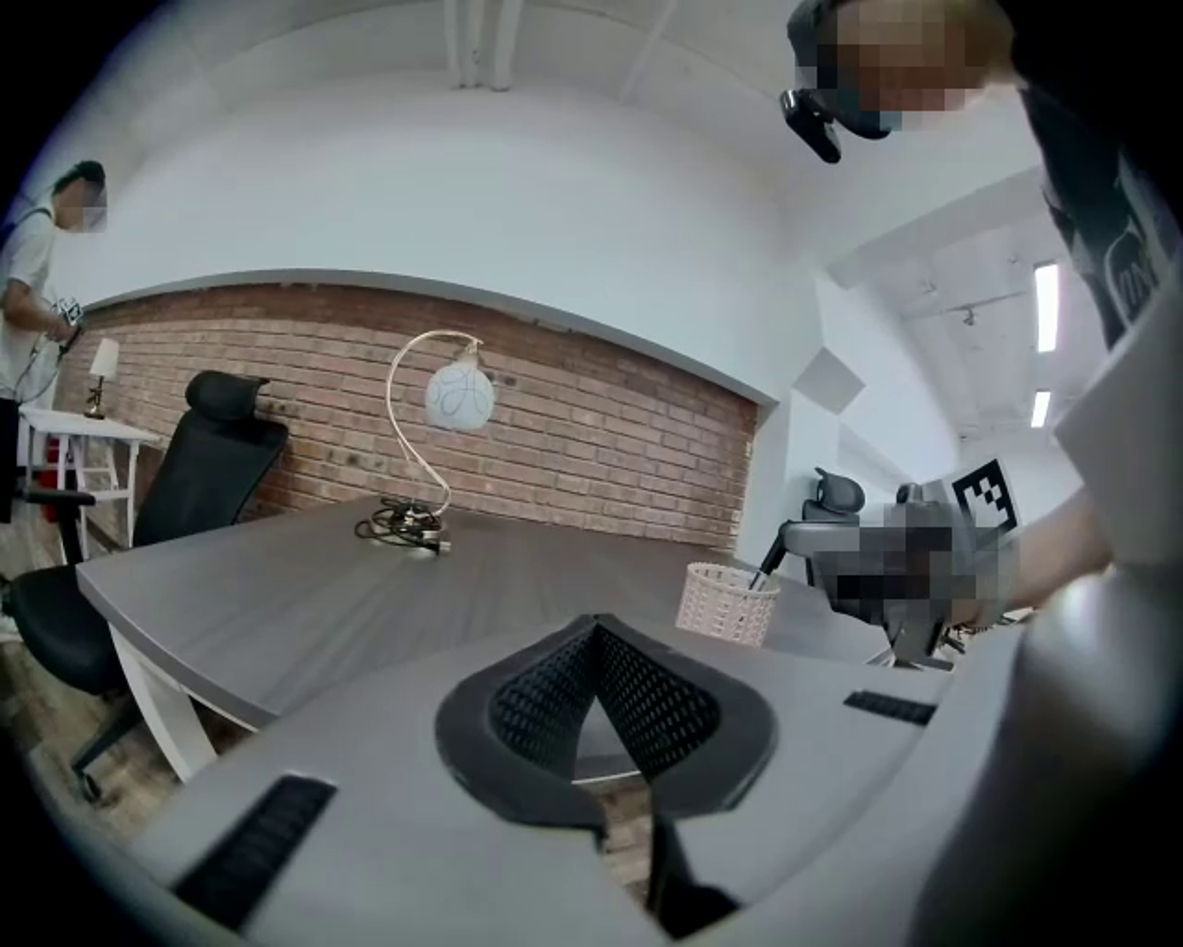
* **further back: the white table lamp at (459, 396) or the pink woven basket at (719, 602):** the white table lamp
